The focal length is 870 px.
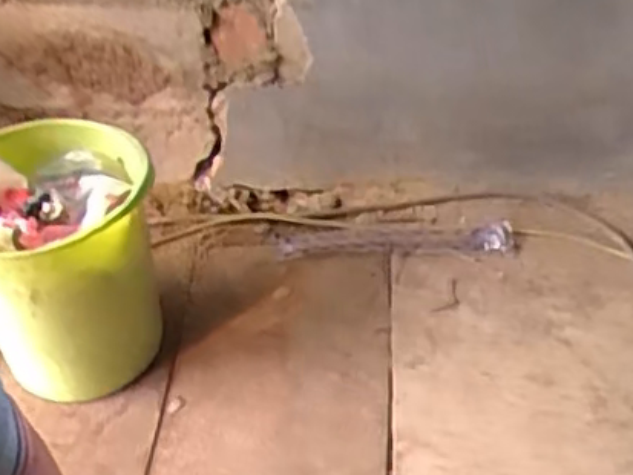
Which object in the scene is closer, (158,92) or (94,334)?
(94,334)

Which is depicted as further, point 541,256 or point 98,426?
point 541,256

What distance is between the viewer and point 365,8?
102.5 cm

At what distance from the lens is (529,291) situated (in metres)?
1.181

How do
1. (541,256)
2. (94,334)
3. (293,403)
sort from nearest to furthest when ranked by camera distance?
1. (94,334)
2. (293,403)
3. (541,256)

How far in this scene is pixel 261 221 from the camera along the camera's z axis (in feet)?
4.075

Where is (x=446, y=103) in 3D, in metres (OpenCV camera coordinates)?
(0.179, -0.184, 1.180)

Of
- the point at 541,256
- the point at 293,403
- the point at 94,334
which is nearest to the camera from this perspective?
the point at 94,334

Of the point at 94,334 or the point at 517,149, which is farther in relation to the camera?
the point at 517,149

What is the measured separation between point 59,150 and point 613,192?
0.782 meters

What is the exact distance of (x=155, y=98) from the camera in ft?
3.832

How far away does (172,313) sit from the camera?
3.755 feet

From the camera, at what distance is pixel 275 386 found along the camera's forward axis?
3.575ft

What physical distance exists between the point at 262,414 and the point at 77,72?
504 mm

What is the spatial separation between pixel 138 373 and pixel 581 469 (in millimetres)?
545

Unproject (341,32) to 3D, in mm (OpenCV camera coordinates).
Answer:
(30, -253, 1068)

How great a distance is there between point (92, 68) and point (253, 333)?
40.4 centimetres

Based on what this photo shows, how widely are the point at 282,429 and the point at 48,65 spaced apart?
0.557 metres

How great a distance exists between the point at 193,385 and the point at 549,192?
1.898 feet

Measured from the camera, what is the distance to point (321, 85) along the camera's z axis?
1.148m

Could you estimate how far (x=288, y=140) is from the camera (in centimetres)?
121.5

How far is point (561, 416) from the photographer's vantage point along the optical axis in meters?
1.050

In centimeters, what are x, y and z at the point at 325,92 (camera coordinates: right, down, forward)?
(1.2, -19.3, 115.3)
